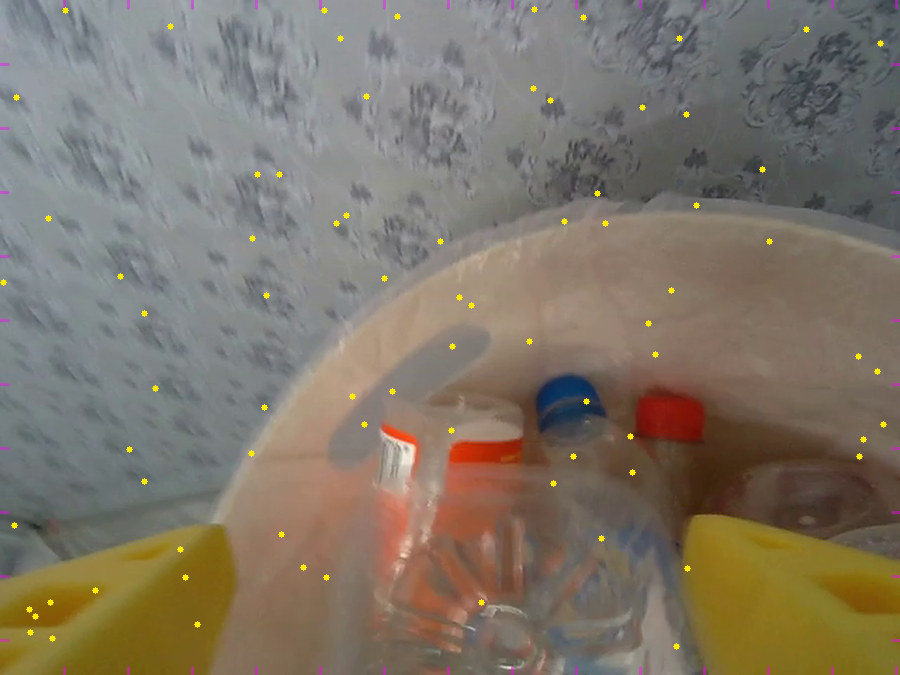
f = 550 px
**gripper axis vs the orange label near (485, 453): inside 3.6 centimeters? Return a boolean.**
false

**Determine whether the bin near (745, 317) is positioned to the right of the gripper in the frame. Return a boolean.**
true

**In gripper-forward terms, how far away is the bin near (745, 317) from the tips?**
12.3 centimeters

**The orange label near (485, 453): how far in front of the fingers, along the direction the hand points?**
9.8 centimeters

